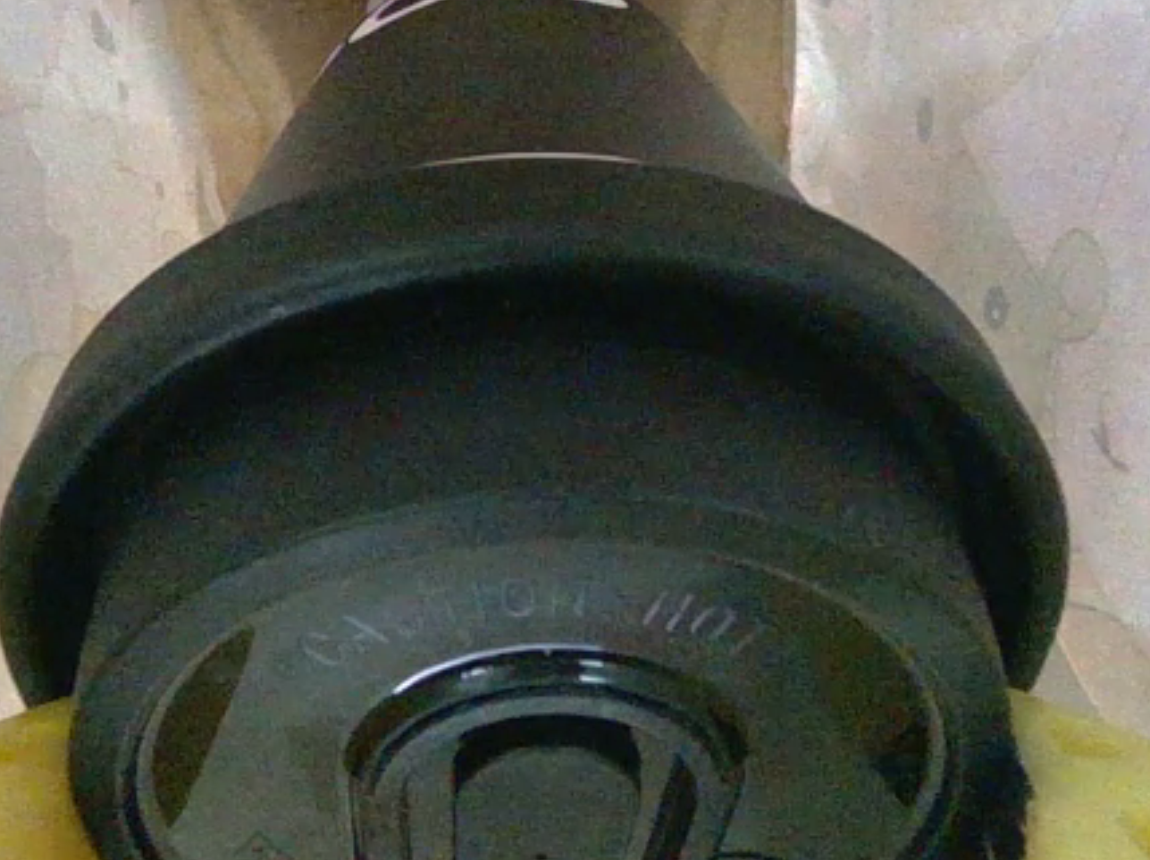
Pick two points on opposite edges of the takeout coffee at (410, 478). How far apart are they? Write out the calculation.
Actual size ≈ 7.6 cm
Endpoints: (17, 478), (1054, 478)
Size in the image = 1054 − 17 = 1037 px
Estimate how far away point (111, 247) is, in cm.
15.7
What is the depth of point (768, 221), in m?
0.071
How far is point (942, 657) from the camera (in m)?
0.069
